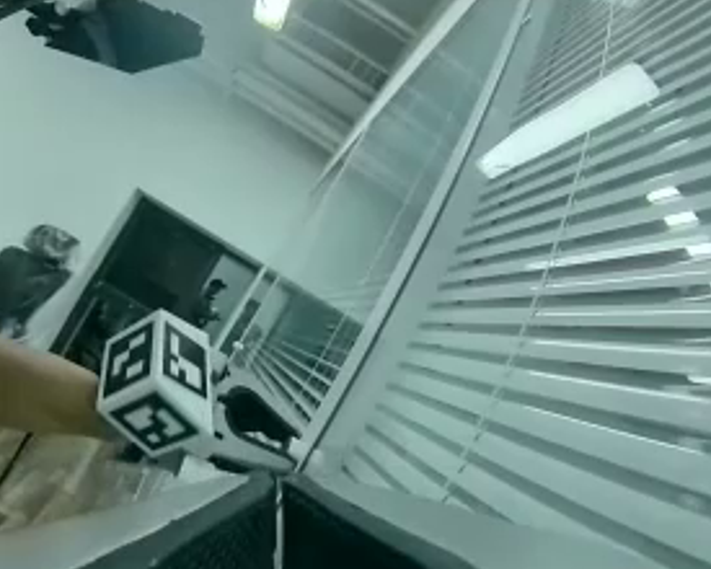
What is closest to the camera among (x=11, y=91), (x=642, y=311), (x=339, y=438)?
(x=642, y=311)

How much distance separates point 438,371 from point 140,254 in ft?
11.230

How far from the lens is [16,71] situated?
2514 mm

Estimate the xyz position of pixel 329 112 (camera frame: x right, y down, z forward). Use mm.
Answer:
(-200, -1551, 3352)

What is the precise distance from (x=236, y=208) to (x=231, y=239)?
29.7 centimetres

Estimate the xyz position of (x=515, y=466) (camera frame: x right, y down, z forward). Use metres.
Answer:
(0.101, 0.111, 0.226)

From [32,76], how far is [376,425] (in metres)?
4.240

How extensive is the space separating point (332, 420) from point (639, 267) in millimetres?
301

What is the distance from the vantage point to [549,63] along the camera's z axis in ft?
1.608

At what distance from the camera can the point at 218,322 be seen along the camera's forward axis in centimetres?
338.9

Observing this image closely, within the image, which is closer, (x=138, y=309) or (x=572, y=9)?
(x=572, y=9)

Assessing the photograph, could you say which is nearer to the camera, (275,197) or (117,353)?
(117,353)

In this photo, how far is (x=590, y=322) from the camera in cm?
23.7

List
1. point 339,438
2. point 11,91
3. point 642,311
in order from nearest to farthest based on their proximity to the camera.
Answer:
point 642,311 → point 339,438 → point 11,91

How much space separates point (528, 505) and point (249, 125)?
3840 mm

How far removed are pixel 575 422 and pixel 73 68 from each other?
168.37 inches

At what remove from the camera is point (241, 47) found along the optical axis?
10.236 feet

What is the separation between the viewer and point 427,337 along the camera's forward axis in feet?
1.297

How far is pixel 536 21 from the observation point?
53.9 cm

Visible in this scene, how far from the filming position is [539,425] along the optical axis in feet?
0.758

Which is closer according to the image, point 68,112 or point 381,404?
point 381,404

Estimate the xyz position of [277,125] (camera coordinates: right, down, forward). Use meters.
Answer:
(-0.724, -1.567, 3.604)

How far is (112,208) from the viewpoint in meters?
2.961
